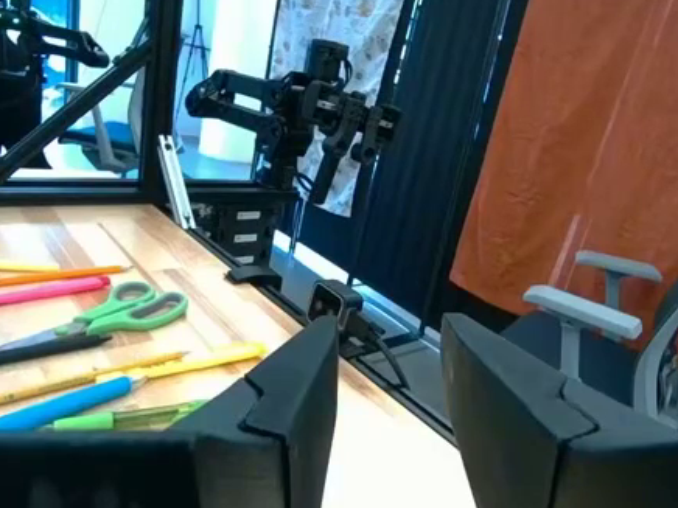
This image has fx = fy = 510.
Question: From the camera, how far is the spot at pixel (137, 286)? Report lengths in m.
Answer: 0.511

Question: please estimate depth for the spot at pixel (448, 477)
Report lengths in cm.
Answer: 35.4

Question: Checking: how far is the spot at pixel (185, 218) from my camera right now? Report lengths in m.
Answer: 0.738

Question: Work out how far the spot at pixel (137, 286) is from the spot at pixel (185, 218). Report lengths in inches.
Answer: 9.6

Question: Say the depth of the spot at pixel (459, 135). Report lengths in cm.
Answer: 230.4

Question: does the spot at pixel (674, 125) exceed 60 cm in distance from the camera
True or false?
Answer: true

